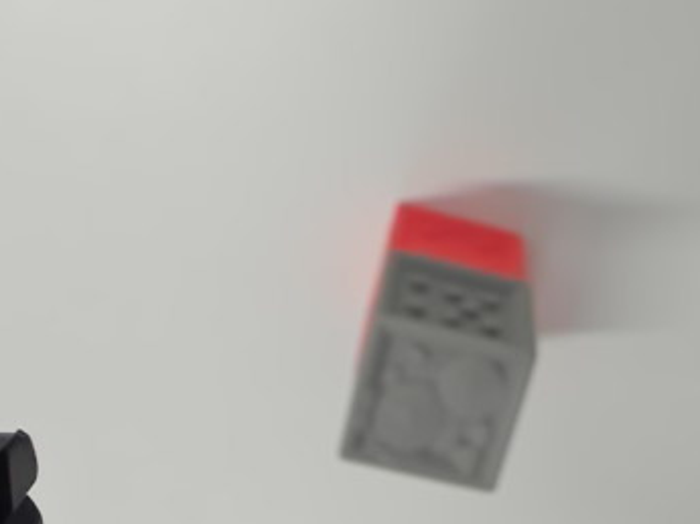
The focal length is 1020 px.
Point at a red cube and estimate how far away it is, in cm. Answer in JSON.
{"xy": [461, 240], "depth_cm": 40.6}
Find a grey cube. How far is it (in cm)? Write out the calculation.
Location: (437, 382)
Opposite edges: (419, 474), (470, 269)
Size in pixels = √((470 - 419)² + (474 - 269)²) = 211 px
Real size ≈ 7.3 cm
Distance from the camera = focal length × real size / size in pixels = 1020 × 7.3 / 211 = 35.3 cm
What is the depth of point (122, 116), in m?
0.410
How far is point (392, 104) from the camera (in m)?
0.406
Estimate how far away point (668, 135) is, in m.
0.408
